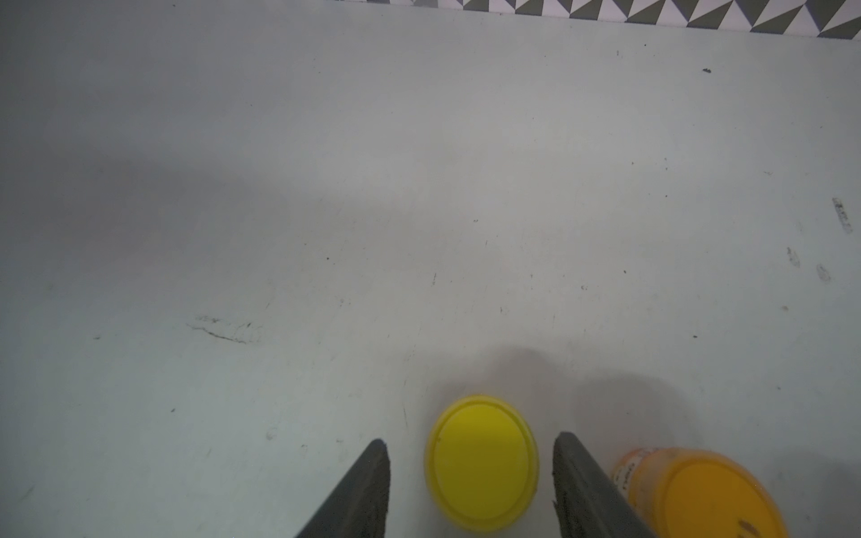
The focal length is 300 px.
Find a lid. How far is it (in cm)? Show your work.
Pixel: (482, 460)
Edges: (424, 464), (538, 464)
Apparent span = 538 − 424 = 114 px
True span ≈ 3.6 cm
Depth = focal length × true span ÷ apparent span = 300 × 3.6 ÷ 114 = 9.5 cm
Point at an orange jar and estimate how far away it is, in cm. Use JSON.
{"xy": [699, 493], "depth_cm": 8.7}
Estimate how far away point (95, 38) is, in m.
0.277
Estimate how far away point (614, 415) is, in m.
0.125
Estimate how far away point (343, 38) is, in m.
0.273
